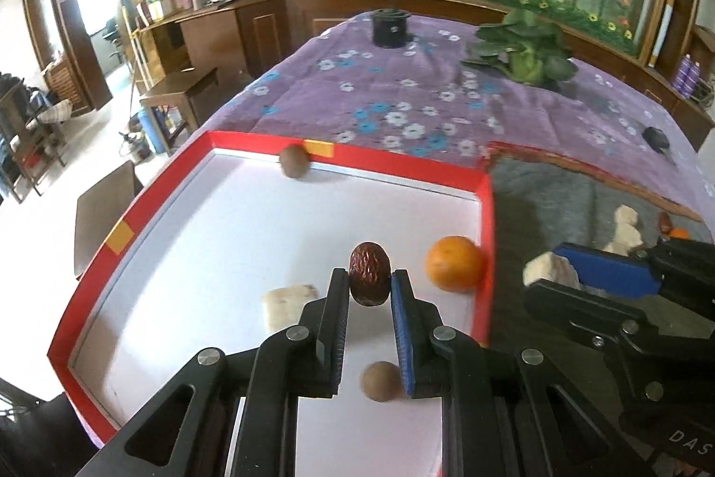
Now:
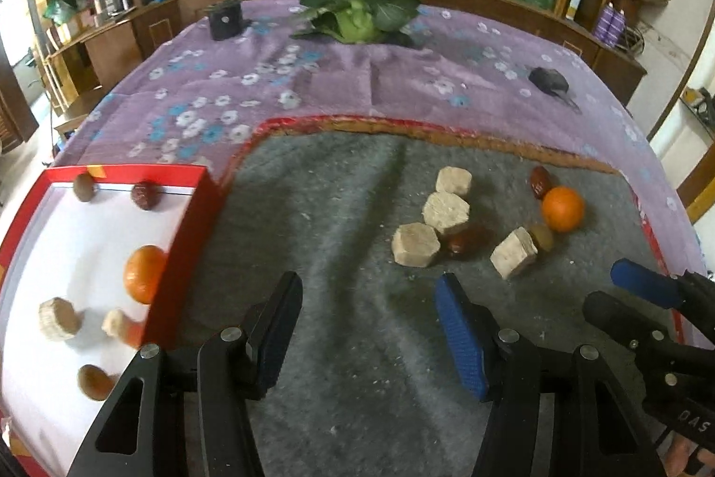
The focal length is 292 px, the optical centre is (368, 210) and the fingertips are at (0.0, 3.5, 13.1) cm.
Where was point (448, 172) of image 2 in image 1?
[624, 209]
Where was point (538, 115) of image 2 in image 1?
[655, 170]
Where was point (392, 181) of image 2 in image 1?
[593, 210]
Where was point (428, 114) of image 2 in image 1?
[598, 161]
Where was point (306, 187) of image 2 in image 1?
[543, 205]
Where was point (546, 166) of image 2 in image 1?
[666, 212]
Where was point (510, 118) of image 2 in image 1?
[642, 171]
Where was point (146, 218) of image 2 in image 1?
[406, 209]
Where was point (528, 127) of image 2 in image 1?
[652, 179]
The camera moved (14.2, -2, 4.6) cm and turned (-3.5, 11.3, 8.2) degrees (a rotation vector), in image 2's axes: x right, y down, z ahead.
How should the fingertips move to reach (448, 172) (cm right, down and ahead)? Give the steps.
Same point in image 1: (624, 209)
Lens distortion: too large to triangulate
Depth by eye: about 19.2 cm
Right of the camera: about 5.5 cm
Down from the camera: about -2.6 cm
Offset = (right, down, depth) - fingertips = (5.5, -2.6, 19.2) - (0.0, 3.5, 13.1) = (5.5, -6.1, 6.1) cm
Would the fingertips close on that exact spot? no
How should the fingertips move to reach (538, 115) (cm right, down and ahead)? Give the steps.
Same point in image 1: (655, 170)
Lens distortion: too large to triangulate
Depth by eye: about 25.9 cm
Right of the camera: about 18.0 cm
Down from the camera: about -10.0 cm
Offset = (right, down, depth) - fingertips = (18.0, -10.0, 25.9) - (0.0, 3.5, 13.1) = (18.0, -13.5, 12.8) cm
Would the fingertips close on that exact spot? no
